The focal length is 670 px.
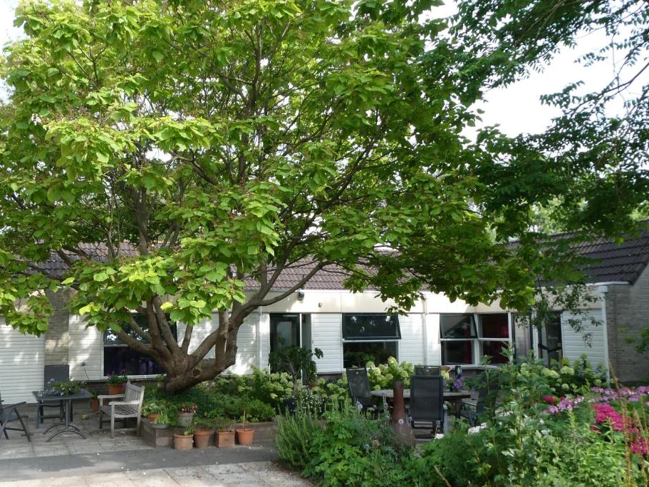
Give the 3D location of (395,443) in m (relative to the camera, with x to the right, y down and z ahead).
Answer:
(0.86, 2.41, 8.09)

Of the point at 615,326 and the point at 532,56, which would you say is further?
the point at 615,326

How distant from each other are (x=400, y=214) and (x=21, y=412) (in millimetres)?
11015

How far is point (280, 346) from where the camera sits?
19274 millimetres

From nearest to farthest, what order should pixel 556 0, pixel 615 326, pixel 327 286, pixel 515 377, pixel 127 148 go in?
pixel 515 377, pixel 127 148, pixel 556 0, pixel 615 326, pixel 327 286

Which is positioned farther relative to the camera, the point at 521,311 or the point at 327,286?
the point at 327,286

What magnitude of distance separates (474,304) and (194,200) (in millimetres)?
5400

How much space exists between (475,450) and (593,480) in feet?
3.60

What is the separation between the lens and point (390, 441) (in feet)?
26.7

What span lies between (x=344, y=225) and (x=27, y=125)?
15.2ft

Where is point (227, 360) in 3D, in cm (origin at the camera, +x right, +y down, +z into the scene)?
(-177, 214, 1226)

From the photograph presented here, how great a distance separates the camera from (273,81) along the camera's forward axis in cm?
1103

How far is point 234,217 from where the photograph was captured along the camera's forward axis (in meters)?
9.02

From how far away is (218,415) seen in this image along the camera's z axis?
38.4ft

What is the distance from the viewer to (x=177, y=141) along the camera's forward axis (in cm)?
846

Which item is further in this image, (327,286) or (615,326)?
(327,286)

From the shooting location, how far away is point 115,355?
1805 cm

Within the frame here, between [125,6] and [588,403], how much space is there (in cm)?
813

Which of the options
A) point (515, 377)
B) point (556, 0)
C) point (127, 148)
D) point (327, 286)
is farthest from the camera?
point (327, 286)

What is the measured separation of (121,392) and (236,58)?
8922mm

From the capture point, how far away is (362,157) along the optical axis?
11293 mm

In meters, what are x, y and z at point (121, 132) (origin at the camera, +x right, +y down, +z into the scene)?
(-2.57, -1.41, 8.48)

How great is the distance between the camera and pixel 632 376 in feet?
58.3
